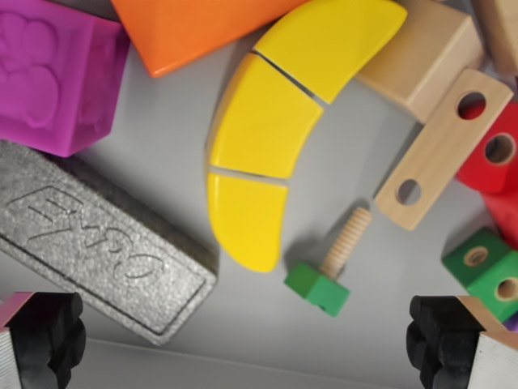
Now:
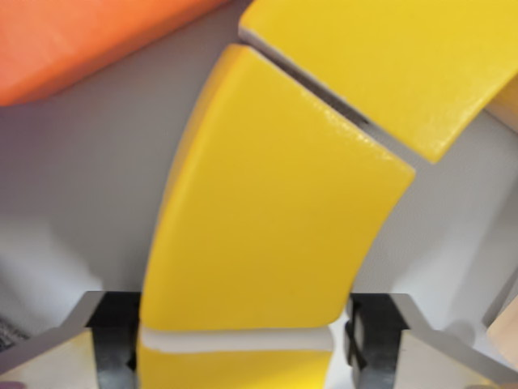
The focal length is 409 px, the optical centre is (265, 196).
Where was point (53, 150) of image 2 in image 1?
[161, 102]
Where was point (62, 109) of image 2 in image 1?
[167, 82]
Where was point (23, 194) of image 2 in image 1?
[145, 123]
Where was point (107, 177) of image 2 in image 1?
[186, 116]
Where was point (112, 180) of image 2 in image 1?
[188, 117]
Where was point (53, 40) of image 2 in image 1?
[178, 51]
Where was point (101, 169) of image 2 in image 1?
[183, 112]
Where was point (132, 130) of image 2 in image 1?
[199, 92]
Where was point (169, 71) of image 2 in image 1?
[218, 65]
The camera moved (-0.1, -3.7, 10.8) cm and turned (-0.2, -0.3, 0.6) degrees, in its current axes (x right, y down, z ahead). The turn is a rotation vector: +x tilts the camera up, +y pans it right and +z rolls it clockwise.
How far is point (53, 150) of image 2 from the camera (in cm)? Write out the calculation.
In image 1: (161, 102)
Lens distortion: small
With the camera's turn undone = (161, 102) rotated by (0.2, 0.3, -0.6) degrees = (162, 102)
Disparity in x = 162 − 53 = 109 px
Pixels from centre = 162 − 265 = -103 px
Depth = (focal length × move right − pixels from centre × move ahead) / disparity = (409 × (-0.1) − (-103) × 10.8) / 109 = (-40.9 − (-1112.4)) / 109 = 1071.5 / 109 = 9.8 cm
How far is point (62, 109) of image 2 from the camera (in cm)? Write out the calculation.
In image 1: (167, 82)
Lens distortion: small
With the camera's turn undone = (167, 82) rotated by (0.2, 0.3, -0.6) degrees = (168, 82)
Disparity in x = 168 − 62 = 106 px
Pixels from centre = 168 − 265 = -97 px
Depth = (focal length × move right − pixels from centre × move ahead) / disparity = (409 × (-0.1) − (-97) × 10.8) / 106 = (-40.9 − (-1047.6)) / 106 = 1006.7 / 106 = 9.5 cm
